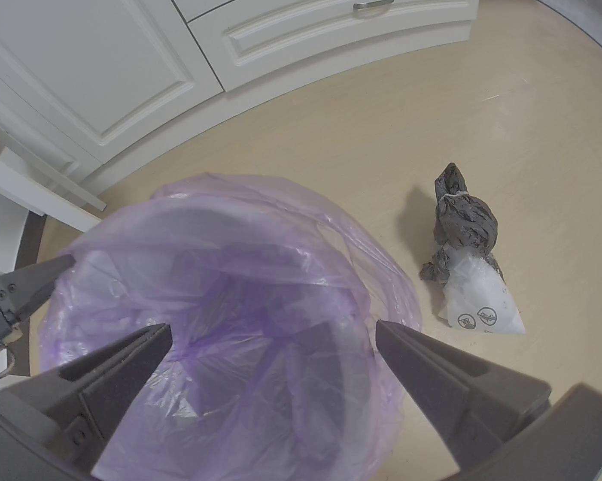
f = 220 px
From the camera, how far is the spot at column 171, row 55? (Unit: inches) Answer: 12.0
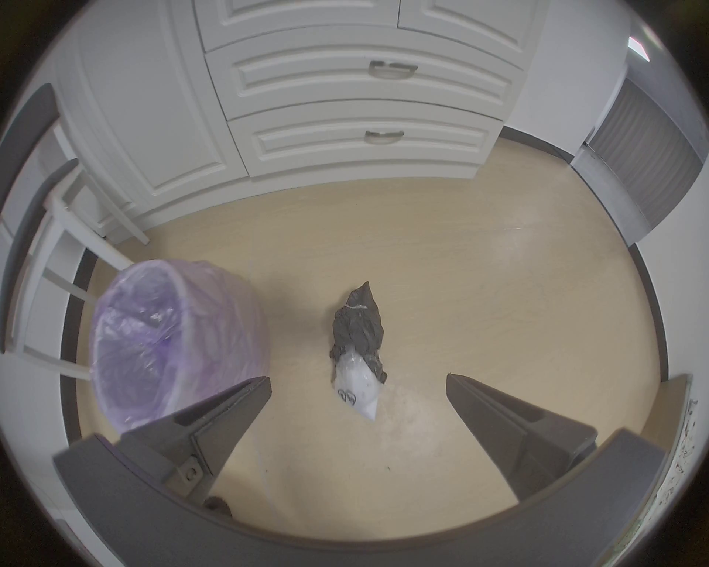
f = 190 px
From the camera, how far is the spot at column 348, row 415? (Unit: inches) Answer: 12.8
